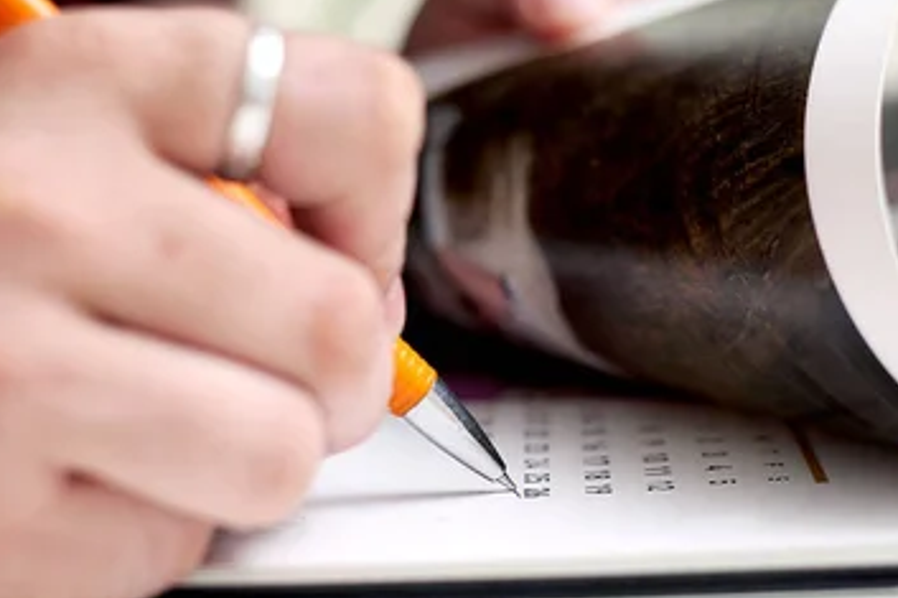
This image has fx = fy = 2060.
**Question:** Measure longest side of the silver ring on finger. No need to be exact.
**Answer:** Roughly 19 millimetres

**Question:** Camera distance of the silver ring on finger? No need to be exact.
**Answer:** Roughly 257 millimetres

